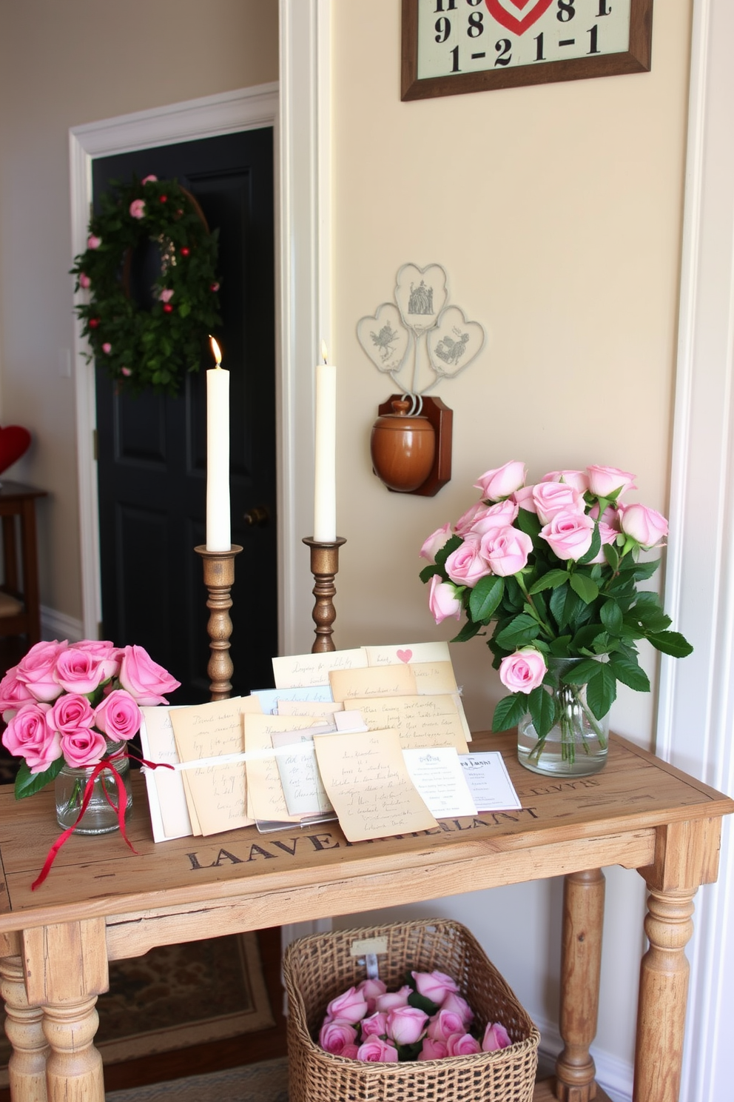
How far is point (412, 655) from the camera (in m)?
1.466
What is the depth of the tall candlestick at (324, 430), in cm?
143.6
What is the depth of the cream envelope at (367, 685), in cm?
142.4
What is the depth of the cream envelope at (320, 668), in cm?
140.4
